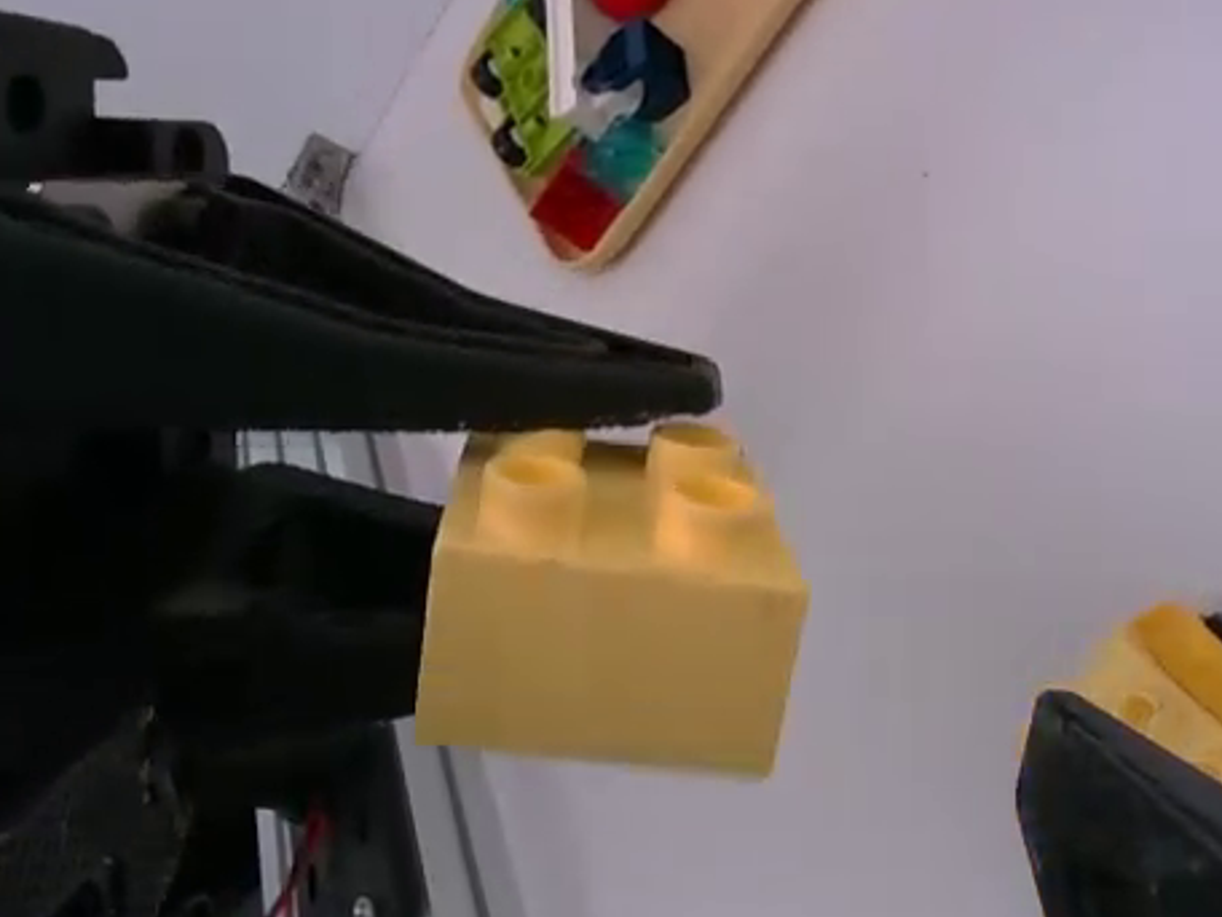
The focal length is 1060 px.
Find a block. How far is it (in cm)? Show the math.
Pixel: (615, 642)
Endpoints: (431, 572), (807, 608)
Span in pixels = sqrt((807 - 431)**2 + (608 - 572)**2) = 378 px
Physical span ~ 3.3 cm
Depth = focal length * physical span / span in pixels = 1060 * 3.3 / 378 = 9.3 cm
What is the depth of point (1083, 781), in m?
0.08
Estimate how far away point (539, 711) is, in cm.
9.3
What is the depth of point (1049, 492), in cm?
27.8
